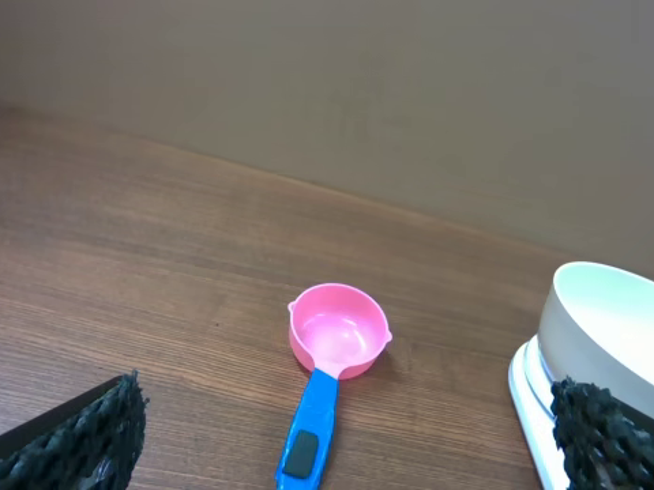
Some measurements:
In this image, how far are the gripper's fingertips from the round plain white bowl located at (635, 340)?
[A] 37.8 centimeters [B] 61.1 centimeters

A

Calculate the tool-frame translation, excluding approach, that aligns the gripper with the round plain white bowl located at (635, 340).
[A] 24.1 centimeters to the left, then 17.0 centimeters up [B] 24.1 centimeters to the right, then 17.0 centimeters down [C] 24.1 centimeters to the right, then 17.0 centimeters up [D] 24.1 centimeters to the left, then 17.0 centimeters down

B

